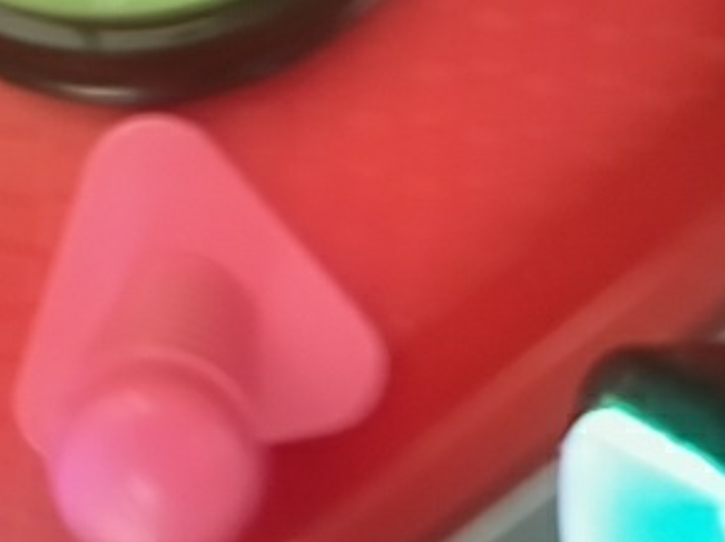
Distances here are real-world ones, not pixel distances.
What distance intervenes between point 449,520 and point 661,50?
0.238ft

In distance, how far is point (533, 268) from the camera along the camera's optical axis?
119 millimetres

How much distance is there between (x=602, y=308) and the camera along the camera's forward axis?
0.363ft

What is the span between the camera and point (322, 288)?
105 mm

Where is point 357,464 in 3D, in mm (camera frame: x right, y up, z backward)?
(-1, -26, -112)

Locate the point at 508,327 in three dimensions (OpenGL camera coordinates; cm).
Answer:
(2.0, -0.8, -11.5)

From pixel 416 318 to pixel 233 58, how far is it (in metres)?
0.05

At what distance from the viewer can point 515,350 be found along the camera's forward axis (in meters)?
0.11

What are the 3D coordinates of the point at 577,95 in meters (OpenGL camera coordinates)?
(0.031, 0.025, -0.119)

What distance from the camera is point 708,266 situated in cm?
11.1

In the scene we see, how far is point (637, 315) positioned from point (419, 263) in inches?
1.17

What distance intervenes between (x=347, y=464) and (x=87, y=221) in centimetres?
4.7

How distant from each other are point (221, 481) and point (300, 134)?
0.06m

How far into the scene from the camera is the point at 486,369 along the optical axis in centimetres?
11.3

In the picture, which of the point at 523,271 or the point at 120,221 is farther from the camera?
the point at 523,271

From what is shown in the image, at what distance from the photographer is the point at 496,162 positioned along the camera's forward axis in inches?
4.67

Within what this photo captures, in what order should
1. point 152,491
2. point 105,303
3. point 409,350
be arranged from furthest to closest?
point 409,350, point 105,303, point 152,491

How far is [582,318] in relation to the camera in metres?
0.11

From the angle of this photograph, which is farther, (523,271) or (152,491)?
(523,271)

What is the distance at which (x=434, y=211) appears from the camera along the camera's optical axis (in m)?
0.12

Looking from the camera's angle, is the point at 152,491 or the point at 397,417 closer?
the point at 152,491

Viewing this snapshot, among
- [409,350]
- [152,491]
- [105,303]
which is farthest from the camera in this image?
[409,350]

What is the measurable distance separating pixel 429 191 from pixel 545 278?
0.02 meters
